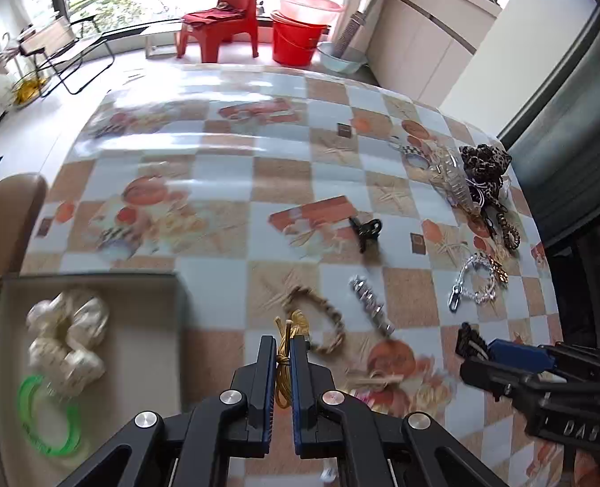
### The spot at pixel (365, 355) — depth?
around 22.6 centimetres

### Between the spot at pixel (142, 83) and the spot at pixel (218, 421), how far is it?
around 46.8 centimetres

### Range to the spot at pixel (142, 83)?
around 33.2 centimetres

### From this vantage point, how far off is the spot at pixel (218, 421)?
around 6.2 centimetres

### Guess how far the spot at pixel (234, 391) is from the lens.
around 7.5 centimetres

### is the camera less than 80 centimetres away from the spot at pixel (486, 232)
yes

